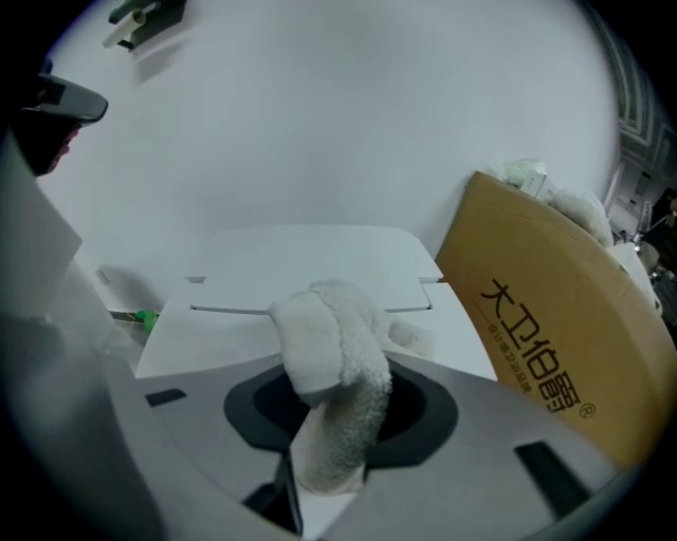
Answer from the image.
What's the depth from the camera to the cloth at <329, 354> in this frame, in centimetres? ~7.3 cm
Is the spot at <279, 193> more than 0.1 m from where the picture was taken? Yes
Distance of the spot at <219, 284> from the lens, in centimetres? ~17.7 cm
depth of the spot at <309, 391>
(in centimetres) ~6.5 cm
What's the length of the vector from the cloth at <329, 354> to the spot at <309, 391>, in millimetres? ~21 mm
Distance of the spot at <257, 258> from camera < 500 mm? Yes
